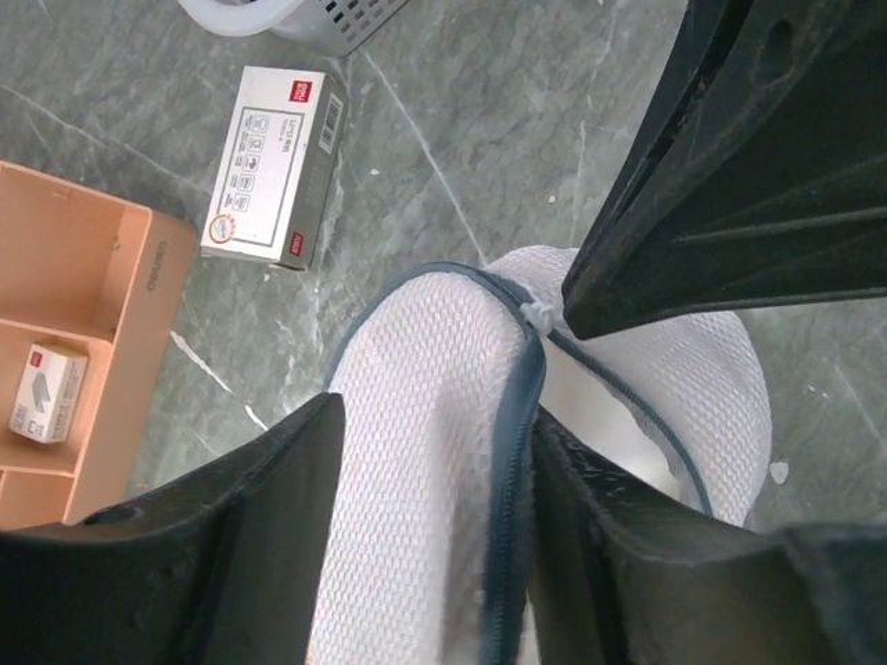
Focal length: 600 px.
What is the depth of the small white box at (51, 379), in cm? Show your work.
Physical span ≈ 5.7 cm
Opposite edges: (35, 439), (60, 347)
Span in the image = sqrt((60 - 35)^2 + (439 - 347)^2) = 95 px
Distance from the camera = focal length * physical span / span in the image = 600 * 5.7 / 95 = 36.0 cm
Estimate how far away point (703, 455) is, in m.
0.16
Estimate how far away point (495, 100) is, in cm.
34.5
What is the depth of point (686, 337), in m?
0.17
